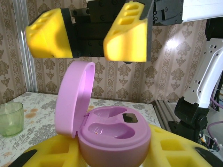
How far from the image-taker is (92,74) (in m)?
0.10

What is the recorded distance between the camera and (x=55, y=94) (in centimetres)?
82.5

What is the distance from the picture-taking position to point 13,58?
67.8 centimetres

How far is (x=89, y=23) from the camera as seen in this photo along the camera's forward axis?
0.17 meters

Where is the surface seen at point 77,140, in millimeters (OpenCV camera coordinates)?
(-18, 29, 70)

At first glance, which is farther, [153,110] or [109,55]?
[153,110]

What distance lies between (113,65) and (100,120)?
26.04 inches

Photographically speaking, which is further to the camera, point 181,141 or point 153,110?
point 153,110

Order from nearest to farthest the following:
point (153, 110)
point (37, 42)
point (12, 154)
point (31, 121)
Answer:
point (37, 42) < point (12, 154) < point (31, 121) < point (153, 110)

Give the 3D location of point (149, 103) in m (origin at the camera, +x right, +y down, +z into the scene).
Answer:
(0.213, 0.116, 0.782)

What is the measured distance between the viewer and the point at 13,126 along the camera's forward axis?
426mm

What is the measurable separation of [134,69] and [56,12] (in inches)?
23.90

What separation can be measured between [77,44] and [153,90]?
0.64 metres

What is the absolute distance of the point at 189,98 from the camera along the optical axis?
0.41 m

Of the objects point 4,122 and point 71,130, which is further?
point 4,122

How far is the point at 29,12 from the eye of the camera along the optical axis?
68.4 cm

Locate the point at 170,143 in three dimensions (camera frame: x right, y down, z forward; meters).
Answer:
(0.030, 0.030, 0.069)

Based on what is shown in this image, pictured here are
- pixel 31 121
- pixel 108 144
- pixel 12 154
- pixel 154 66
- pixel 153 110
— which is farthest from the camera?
pixel 154 66

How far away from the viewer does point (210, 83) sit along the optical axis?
0.38 m

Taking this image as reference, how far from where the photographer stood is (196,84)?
1.297 ft

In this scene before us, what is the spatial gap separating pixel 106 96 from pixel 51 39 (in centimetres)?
66.6

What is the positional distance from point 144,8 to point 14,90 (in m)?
0.81

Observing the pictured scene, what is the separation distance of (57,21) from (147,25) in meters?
0.10
